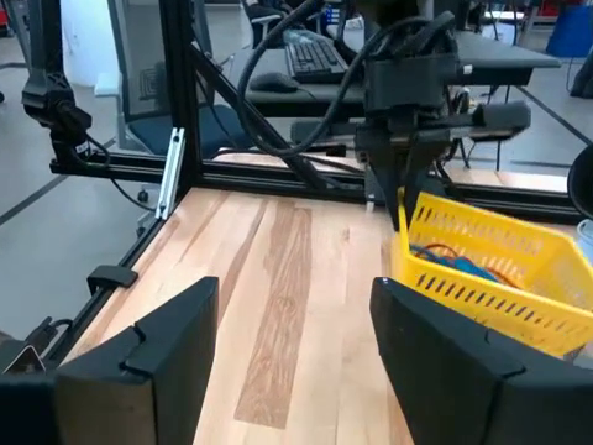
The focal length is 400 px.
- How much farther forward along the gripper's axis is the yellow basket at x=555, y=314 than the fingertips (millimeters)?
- 155 millimeters
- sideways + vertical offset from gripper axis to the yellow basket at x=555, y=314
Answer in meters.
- 0.209 meters right; 0.108 meters down
